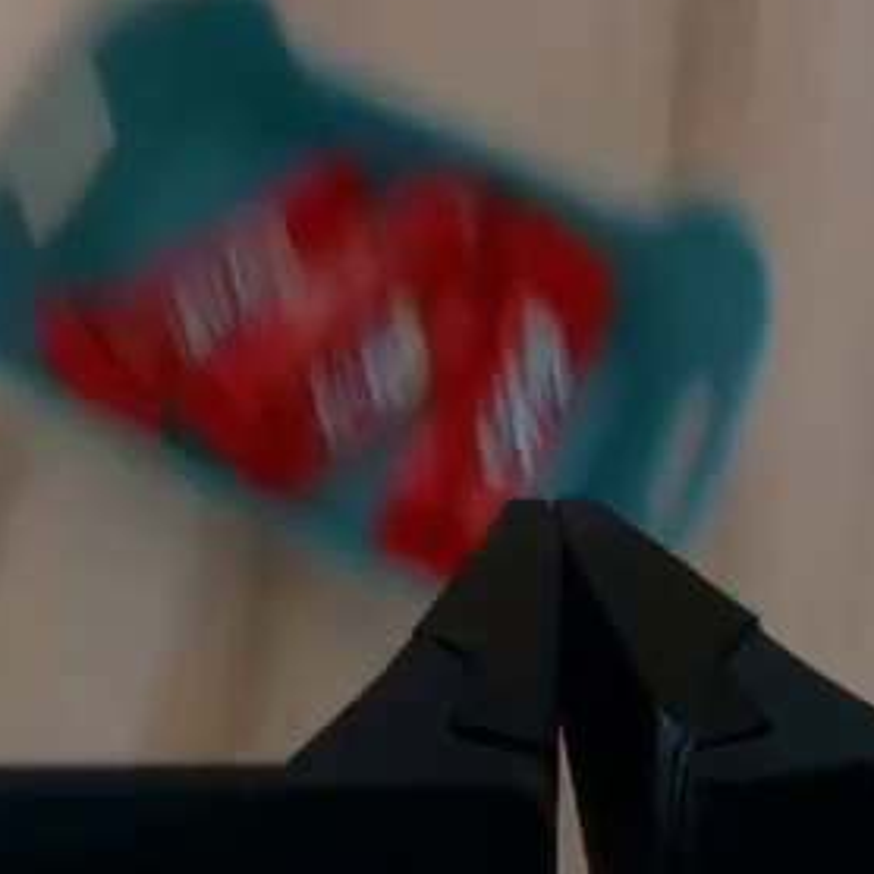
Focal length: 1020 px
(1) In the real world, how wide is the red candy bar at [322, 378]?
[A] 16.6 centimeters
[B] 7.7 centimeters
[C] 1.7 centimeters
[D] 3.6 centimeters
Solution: D
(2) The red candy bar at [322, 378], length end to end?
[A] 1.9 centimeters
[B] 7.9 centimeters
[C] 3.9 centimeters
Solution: B
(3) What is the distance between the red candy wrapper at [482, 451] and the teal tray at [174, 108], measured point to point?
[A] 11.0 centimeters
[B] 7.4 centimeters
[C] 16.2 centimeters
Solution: A
